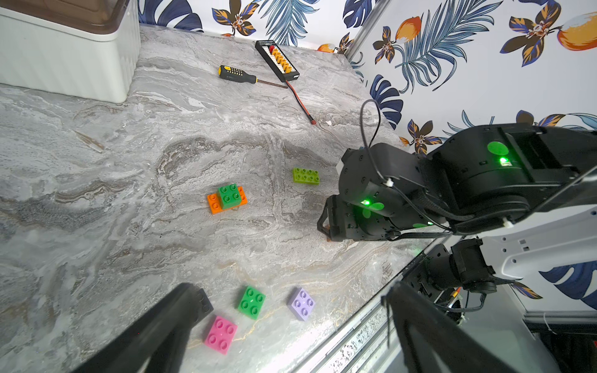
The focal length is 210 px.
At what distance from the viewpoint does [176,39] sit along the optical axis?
0.50 meters

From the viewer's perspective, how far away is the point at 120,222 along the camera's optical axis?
29.8cm

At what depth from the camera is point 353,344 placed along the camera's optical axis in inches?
14.14

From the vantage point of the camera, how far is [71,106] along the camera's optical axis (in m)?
0.34

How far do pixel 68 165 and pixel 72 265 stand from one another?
13.7cm

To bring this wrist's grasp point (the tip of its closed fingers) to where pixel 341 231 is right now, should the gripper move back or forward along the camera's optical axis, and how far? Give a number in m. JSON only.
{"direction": "forward", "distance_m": 0.201}

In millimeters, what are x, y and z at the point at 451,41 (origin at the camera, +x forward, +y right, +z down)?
(653, 495, -398)

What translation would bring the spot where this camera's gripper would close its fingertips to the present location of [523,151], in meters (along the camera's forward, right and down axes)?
(0.098, 0.214, -0.072)

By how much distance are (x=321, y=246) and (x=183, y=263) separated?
243mm

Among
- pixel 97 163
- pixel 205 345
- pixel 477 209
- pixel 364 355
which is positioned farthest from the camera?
pixel 364 355

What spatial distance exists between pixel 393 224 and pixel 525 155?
0.13 meters

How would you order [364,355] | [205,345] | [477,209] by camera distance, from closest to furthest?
[477,209], [205,345], [364,355]

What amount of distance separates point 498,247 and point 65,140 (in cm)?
72.9

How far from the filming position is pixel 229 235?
13.90 inches

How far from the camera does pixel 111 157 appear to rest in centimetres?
32.9

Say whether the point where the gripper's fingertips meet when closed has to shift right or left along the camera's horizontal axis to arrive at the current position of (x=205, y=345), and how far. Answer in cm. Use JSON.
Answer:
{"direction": "left", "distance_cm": 11.8}

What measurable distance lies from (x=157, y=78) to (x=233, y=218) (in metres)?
0.32

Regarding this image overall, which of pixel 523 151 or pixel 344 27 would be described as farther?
pixel 344 27

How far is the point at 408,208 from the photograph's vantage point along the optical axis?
0.21 metres

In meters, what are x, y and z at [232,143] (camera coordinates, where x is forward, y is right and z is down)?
(0.436, -0.128, -0.065)

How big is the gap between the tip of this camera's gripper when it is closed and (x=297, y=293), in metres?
0.29

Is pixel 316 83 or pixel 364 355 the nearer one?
pixel 364 355

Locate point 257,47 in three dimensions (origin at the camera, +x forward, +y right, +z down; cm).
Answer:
(61.7, -10.6, -35.9)

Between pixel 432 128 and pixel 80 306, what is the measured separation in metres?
0.94

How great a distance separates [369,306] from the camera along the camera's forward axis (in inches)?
15.90

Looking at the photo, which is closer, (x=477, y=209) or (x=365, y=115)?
(x=477, y=209)

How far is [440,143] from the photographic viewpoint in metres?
0.72
